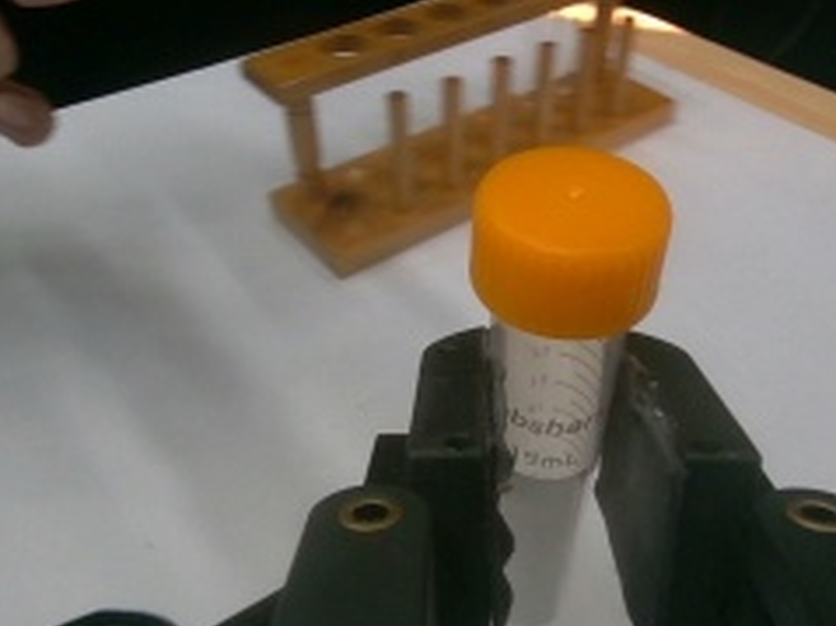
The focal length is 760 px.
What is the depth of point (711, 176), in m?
0.424
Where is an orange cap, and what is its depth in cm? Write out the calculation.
Location: (571, 225)
Opposite edges: (473, 243), (666, 243)
Span in pixels = 666 - 473 = 193 px
True span ≈ 1.7 cm
Depth = focal length · true span / span in pixels = 760 · 1.7 / 193 = 6.7 cm
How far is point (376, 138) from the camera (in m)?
0.449
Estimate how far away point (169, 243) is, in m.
0.380
